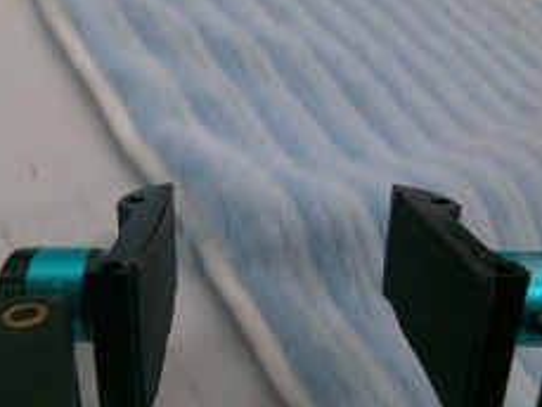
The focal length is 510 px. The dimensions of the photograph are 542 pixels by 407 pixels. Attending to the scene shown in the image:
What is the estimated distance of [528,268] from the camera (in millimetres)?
81

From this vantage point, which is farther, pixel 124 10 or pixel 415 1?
pixel 415 1

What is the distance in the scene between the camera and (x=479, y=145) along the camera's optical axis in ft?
0.62

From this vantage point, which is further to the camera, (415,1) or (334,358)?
(415,1)

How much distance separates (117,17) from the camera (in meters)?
0.17

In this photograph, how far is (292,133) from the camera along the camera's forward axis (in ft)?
0.53

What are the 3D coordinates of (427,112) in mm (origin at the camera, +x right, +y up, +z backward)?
(57, 34, -194)

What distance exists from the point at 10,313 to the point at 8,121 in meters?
0.08

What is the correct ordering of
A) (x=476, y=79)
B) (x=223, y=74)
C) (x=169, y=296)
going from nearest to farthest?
(x=169, y=296) → (x=223, y=74) → (x=476, y=79)

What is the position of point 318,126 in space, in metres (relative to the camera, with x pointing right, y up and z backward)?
(0.015, 0.025, -0.168)

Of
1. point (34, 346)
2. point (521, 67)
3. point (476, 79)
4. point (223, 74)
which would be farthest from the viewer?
point (521, 67)

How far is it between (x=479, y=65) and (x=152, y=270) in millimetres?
200

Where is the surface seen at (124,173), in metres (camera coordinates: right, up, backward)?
(-0.039, 0.008, -0.132)

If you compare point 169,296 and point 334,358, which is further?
point 334,358

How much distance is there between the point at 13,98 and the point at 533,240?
16.4 centimetres

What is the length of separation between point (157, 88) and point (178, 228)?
50mm

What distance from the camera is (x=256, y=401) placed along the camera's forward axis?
0.11 metres

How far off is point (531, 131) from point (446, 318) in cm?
15.5

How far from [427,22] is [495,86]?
44 millimetres

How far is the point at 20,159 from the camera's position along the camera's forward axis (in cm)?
12.3

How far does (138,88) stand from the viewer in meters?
0.15

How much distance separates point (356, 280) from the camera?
0.436ft

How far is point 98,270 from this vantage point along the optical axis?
68 mm
